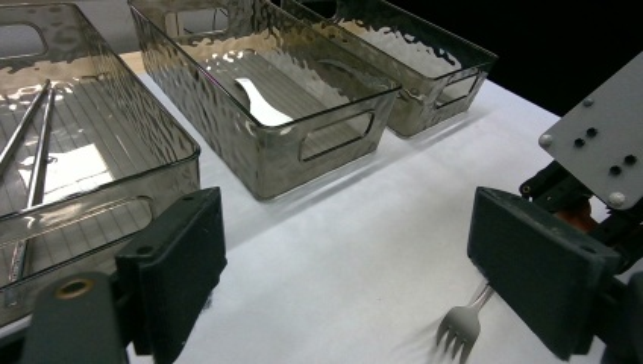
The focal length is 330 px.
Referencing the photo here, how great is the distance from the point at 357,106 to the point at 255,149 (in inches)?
3.54

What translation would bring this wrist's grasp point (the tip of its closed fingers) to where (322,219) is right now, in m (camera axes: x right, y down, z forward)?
(-0.009, 0.023, 0.160)

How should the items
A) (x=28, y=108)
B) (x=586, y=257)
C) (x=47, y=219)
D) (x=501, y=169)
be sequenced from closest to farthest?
(x=586, y=257) < (x=47, y=219) < (x=28, y=108) < (x=501, y=169)

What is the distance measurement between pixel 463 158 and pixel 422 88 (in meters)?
0.098

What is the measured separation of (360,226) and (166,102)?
0.245 metres

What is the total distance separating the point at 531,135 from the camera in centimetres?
44.3

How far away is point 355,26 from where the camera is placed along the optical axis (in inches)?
21.96

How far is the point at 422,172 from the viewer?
0.342 metres

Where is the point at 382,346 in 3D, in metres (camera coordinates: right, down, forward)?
(0.039, 0.105, 0.209)

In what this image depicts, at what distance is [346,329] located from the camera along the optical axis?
212 mm

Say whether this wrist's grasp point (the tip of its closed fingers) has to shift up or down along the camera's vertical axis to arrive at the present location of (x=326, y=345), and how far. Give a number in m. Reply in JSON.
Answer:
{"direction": "down", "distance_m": 0.093}

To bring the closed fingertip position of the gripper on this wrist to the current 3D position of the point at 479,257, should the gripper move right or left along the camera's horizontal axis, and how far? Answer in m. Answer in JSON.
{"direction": "right", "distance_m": 0.035}

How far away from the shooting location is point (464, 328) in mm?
224

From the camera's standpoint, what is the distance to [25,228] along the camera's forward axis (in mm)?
149

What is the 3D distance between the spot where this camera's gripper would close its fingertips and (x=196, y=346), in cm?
14.2

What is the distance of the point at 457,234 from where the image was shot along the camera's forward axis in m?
0.289

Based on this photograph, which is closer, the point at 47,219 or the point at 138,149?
the point at 47,219

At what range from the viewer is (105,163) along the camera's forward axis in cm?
27.3

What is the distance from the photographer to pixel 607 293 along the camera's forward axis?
0.063 m

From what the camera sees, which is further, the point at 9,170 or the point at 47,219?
the point at 9,170

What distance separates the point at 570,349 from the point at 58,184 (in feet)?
1.030

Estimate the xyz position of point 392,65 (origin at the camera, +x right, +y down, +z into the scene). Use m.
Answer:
(0.075, -0.124, 0.349)

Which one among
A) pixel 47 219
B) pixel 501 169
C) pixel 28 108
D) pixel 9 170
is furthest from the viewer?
pixel 501 169

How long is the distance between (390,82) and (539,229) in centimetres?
26.0

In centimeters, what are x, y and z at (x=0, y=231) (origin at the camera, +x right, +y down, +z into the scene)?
(-14.0, 2.1, 14.3)

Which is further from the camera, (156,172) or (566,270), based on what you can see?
(156,172)

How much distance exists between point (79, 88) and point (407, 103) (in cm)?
34.3
